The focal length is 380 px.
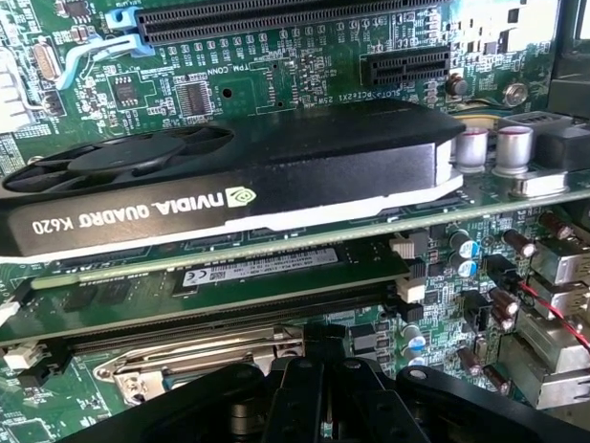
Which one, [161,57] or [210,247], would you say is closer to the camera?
[210,247]

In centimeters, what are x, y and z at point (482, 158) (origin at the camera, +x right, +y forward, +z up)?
(4.0, 8.0, 1.3)

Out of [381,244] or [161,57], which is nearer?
[161,57]

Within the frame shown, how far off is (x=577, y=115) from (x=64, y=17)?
0.15m

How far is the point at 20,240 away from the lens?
62 mm

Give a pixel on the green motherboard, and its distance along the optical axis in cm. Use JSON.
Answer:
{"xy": [274, 76], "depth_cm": 12.2}

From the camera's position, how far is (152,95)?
0.394 feet

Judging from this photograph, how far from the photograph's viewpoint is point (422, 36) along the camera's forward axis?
0.12 metres

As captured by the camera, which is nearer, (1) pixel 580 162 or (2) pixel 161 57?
(1) pixel 580 162

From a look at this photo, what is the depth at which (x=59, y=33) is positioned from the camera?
110mm

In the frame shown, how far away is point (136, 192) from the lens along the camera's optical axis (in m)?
0.06

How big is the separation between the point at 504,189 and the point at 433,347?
0.436 feet

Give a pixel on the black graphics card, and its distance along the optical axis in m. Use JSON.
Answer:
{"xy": [236, 176], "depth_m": 0.062}

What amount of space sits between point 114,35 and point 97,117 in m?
0.03

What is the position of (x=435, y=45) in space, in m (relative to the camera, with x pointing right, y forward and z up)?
(0.046, 0.123, 0.058)

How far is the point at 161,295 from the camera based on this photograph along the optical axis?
0.13 meters

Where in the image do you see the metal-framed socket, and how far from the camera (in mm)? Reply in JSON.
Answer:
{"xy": [192, 357], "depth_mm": 163}

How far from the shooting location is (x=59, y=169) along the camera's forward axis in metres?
0.09

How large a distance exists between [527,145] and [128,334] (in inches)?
6.11

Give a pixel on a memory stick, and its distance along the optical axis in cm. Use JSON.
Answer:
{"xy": [265, 267], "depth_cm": 13.2}

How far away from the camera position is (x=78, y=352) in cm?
15.3
